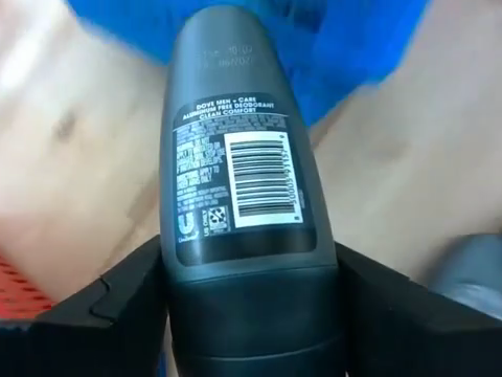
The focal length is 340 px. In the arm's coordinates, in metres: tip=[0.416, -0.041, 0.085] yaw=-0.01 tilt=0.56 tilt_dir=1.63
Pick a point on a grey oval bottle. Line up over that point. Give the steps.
Grey oval bottle: pixel (241, 157)
Going straight down, the gripper lands at: (244, 250)
Offset right in the image ≈ -0.002 m
Offset up in the image ≈ 0.021 m
Image right, in the arm's axes = (cos(yaw), sin(yaw)) = (cos(-0.01), sin(-0.01)) = (1.000, -0.010)
Image up, in the arm's axes = (-sin(yaw), cos(yaw)) = (0.010, 1.000)
Move = offset right * image right + offset up * image up = -0.002 * (1.000, -0.010) + 0.021 * (0.010, 1.000) = (-0.002, 0.021) m
Goal = tip + move = (0.416, -0.041) + (-0.002, 0.021) = (0.414, -0.020) m
Length of the move = sqrt((-0.002)^2 + 0.021^2) = 0.021 m
Lined up to begin with (within 0.02 m)? 0.021 >= 0.02, so no
